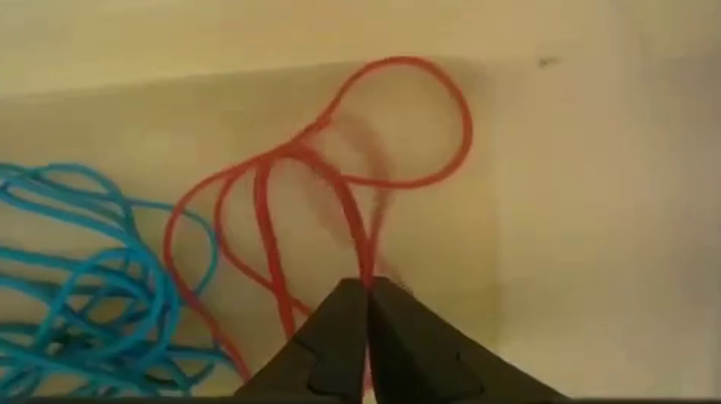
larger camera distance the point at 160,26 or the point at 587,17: The point at 587,17.
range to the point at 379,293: 9.5 cm.
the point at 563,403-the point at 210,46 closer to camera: The point at 563,403.
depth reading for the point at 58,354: 11.6 cm.
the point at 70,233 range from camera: 12.0 cm.
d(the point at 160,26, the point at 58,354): 8.6 cm.
